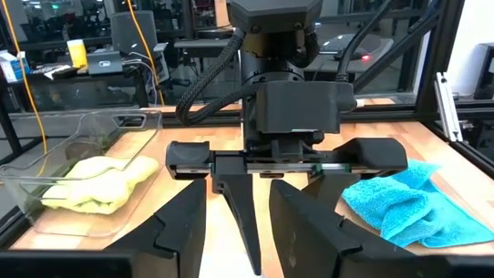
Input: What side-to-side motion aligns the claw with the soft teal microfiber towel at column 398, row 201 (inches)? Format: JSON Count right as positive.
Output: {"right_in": 8.6}
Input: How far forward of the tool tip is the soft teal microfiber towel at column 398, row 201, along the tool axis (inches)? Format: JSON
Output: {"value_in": 8.7}
